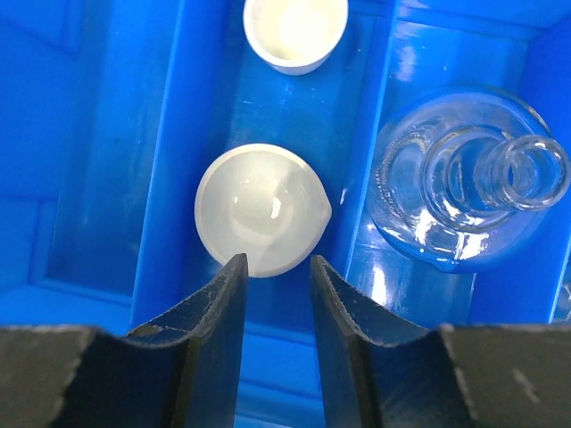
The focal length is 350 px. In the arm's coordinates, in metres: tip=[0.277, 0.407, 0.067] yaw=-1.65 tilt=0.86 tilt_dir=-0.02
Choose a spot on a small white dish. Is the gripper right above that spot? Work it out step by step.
Small white dish: at (262, 207)
Going straight down, the gripper lands at: (283, 256)
Error right in the image ≈ -0.011 m
Error up in the image ≈ 0.024 m
Image right, in the arm's axes = (cos(yaw), sin(yaw)) = (cos(-1.65), sin(-1.65)) = (-0.079, -0.997)
Image up, in the arm's axes = (-sin(yaw), cos(yaw)) = (0.997, -0.079)
Move = error right * image right + error up * image up = -0.011 * (-0.079, -0.997) + 0.024 * (0.997, -0.079) = (0.025, 0.009) m
New position = tip + move = (0.277, 0.407) + (0.025, 0.009) = (0.302, 0.416) m
Distance to move = sqrt(0.025^2 + 0.009^2) = 0.027 m
Lined up (within 0.02 m)? 0.027 >= 0.02, so no
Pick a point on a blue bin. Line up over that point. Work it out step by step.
Blue bin: at (126, 94)
Going straight down, the gripper lands at: (283, 256)
Error right in the image ≈ -0.089 m
Error up in the image ≈ 0.089 m
Image right, in the arm's axes = (cos(yaw), sin(yaw)) = (cos(-1.65), sin(-1.65)) = (-0.079, -0.997)
Image up, in the arm's axes = (-sin(yaw), cos(yaw)) = (0.997, -0.079)
Move = error right * image right + error up * image up = -0.089 * (-0.079, -0.997) + 0.089 * (0.997, -0.079) = (0.096, 0.082) m
New position = tip + move = (0.277, 0.407) + (0.096, 0.082) = (0.373, 0.489) m
Distance to move = sqrt(0.096^2 + 0.082^2) = 0.126 m
Lined up to begin with (within 0.02 m)? 0.126 >= 0.02, so no
